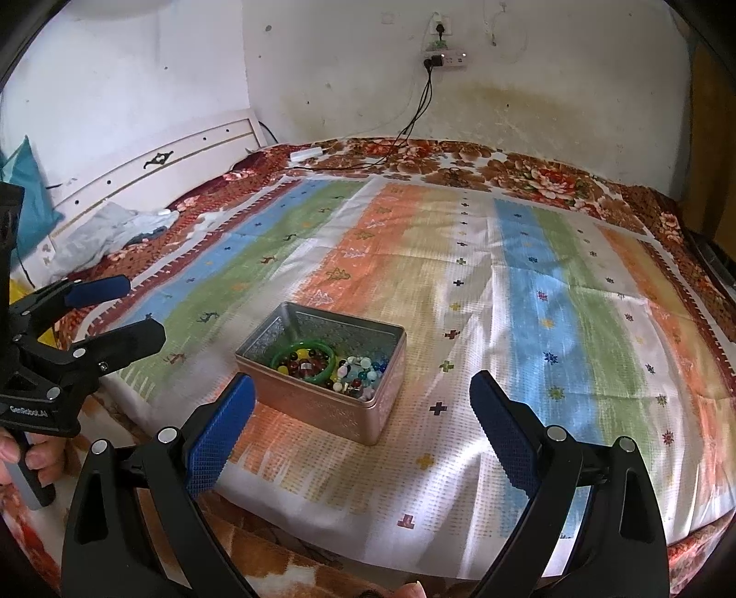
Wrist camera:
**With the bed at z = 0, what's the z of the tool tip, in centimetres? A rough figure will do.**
14 cm

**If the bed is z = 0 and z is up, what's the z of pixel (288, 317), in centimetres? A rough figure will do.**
4 cm

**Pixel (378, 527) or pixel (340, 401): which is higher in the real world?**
pixel (340, 401)

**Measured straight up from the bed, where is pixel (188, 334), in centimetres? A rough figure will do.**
0 cm

